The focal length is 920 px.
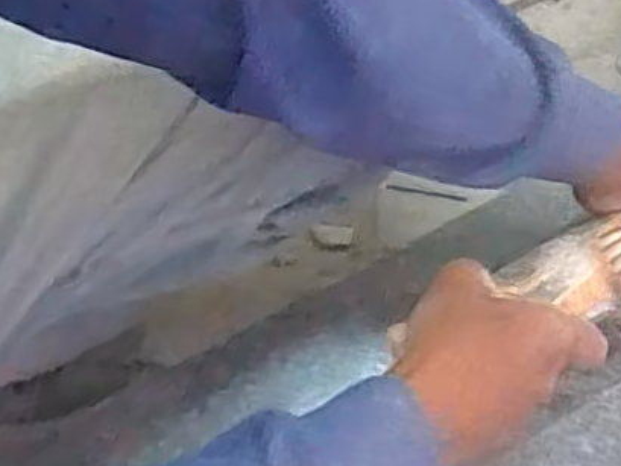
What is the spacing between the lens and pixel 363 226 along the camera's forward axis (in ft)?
2.55

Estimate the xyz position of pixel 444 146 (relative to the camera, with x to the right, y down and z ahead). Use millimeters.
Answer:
(62, -40, 425)

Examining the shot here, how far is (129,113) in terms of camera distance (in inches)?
18.60

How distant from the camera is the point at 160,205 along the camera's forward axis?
0.50 metres

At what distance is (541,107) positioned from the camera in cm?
42.1

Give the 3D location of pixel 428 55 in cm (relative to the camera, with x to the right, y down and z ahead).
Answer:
(5.1, -7.7, 39.1)

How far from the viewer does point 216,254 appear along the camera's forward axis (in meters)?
0.55

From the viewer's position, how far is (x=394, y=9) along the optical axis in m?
0.38

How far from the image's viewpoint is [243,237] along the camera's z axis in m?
0.54

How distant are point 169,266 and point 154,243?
0.03 meters

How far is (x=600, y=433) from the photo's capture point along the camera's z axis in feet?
1.79

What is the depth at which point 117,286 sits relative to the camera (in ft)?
1.81

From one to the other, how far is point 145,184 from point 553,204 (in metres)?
0.26

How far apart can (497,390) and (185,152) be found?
19.5 centimetres

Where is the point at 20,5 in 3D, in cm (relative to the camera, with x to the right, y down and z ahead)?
(-10.1, -8.2, 34.7)

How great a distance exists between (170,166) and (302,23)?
14.5 cm
